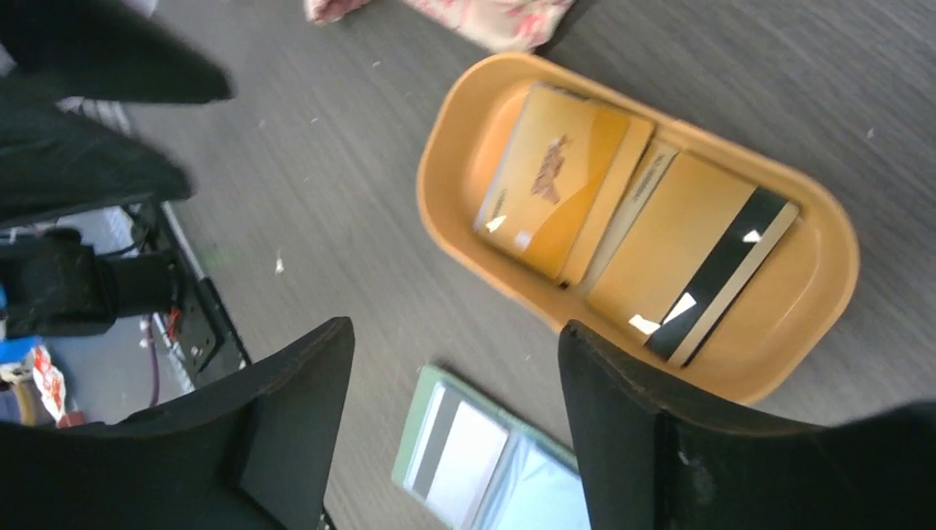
the tray located at (788, 308) sideways correction = 5in to the right
the tray located at (788, 308) distance from viewpoint = 8in
